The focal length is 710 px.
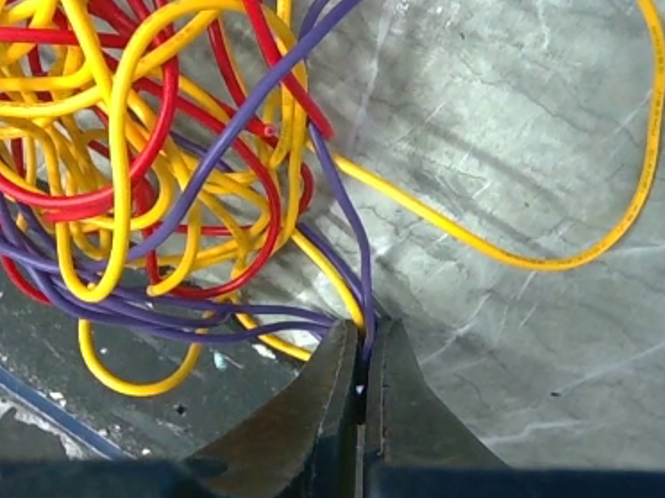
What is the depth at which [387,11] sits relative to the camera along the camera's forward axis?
0.398 ft

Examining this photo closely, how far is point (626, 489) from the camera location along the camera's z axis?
0.031 meters

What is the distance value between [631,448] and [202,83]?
11.4 cm

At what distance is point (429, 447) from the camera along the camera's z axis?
0.080m

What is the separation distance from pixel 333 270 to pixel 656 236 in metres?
0.063

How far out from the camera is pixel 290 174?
0.437ft

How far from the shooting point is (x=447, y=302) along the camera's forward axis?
0.142 meters

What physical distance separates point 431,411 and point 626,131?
2.34 inches

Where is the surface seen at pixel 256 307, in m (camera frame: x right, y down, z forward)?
(-0.016, 0.013, 0.157)

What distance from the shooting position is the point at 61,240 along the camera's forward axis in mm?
139

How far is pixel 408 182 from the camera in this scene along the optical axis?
134mm

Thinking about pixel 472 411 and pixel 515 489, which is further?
pixel 472 411

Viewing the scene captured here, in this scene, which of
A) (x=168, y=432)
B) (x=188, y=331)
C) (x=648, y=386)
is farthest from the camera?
(x=168, y=432)

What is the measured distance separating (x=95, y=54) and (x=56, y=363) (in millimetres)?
112

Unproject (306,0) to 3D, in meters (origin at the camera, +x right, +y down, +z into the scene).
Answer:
(-0.004, -0.045, 0.126)

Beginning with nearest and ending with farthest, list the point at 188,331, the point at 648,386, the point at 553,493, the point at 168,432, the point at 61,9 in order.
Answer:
the point at 553,493, the point at 61,9, the point at 648,386, the point at 188,331, the point at 168,432

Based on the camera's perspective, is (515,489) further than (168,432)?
No

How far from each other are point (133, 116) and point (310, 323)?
5.8 centimetres

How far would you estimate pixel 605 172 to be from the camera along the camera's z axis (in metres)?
0.119

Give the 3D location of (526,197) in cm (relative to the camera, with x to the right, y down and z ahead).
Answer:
(3.6, -0.9, 12.6)

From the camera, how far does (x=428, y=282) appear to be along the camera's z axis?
0.141 meters

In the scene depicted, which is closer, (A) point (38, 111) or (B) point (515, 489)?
(B) point (515, 489)

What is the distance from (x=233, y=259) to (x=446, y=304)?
46 mm
